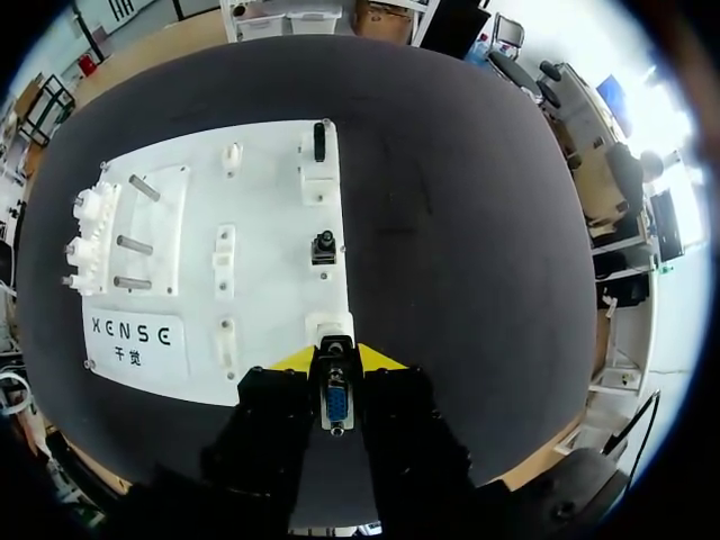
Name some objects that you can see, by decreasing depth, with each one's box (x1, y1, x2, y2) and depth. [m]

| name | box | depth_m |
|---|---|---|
| white assembly board | [73, 120, 353, 406] | 0.168 |
| black connector | [310, 231, 336, 266] | 0.155 |
| black connector | [314, 123, 326, 163] | 0.145 |

